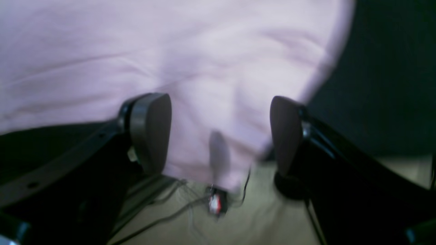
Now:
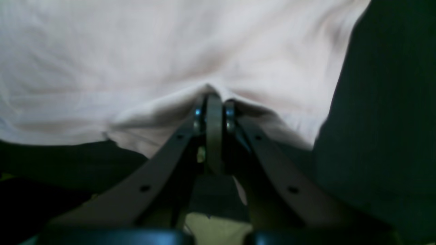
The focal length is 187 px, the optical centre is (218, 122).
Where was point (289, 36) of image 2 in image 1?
out of view
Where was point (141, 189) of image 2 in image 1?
on the gripper
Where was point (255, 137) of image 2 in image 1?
on the gripper
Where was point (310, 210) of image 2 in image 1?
on the gripper
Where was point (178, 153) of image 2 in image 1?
on the gripper
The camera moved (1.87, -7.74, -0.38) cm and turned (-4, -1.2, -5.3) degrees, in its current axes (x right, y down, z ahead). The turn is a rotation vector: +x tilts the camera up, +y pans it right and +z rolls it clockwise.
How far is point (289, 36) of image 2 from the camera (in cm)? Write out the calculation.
Same point in image 1: out of view, so can't triangulate
Depth ≈ 16.4 cm
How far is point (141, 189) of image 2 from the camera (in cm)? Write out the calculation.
Same point in image 1: it moves with the camera, so can't triangulate
Depth ≈ 5.8 cm
